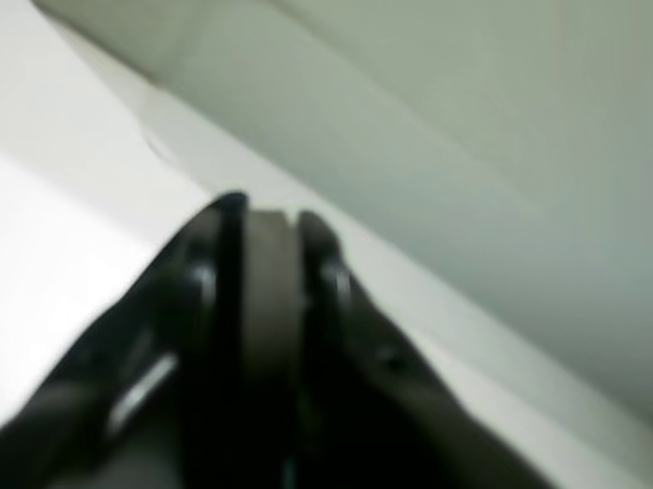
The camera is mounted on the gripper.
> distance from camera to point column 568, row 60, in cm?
43.5 centimeters
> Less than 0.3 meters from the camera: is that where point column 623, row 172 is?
No
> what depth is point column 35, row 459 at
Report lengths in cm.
6.5 centimeters
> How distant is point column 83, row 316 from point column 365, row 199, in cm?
24.3 centimeters
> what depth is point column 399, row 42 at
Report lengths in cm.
44.1 centimeters
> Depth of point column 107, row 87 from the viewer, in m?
0.460 meters
